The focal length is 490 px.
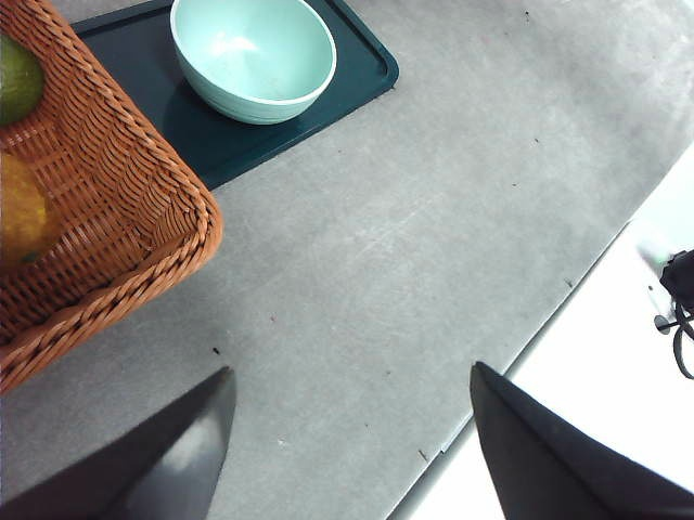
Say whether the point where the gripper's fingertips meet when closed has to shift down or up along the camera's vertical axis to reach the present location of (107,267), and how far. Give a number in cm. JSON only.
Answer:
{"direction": "up", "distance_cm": 2.6}

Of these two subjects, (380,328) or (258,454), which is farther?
(380,328)

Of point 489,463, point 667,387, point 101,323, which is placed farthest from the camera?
point 667,387

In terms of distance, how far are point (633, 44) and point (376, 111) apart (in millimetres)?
444

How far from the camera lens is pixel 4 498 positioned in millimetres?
253

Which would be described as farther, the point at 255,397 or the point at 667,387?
the point at 667,387

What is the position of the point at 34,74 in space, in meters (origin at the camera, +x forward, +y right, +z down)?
(0.297, -0.193, -0.113)

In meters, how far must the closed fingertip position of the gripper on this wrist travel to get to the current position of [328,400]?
0.221

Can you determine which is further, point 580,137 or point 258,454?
point 580,137

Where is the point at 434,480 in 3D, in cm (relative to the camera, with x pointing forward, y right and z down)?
(33.8, 5.4, 15.1)

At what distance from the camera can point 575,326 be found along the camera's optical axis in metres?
0.435

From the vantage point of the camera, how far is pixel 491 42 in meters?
0.555

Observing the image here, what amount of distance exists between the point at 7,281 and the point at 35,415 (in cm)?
7.8

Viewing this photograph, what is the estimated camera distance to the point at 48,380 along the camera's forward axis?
28.1cm

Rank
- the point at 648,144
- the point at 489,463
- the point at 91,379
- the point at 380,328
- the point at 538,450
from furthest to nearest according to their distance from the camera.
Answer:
1. the point at 648,144
2. the point at 380,328
3. the point at 91,379
4. the point at 489,463
5. the point at 538,450

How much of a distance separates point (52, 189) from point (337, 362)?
0.709 ft

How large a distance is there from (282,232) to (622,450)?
1.068 feet

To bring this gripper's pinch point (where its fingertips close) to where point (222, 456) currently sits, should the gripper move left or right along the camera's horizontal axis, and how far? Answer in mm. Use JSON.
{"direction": "left", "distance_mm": 31}

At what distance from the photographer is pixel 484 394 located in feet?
0.357

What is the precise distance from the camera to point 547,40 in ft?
1.955

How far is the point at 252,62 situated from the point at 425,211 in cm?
19.5

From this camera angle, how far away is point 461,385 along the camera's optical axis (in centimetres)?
37.4

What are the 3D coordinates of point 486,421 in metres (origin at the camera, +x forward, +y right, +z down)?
(0.108, 0.029, 0.035)

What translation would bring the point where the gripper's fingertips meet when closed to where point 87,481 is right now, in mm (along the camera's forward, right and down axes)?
(-49, -41, 4)

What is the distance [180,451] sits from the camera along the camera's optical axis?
0.091 metres

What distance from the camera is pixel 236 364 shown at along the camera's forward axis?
0.321 meters
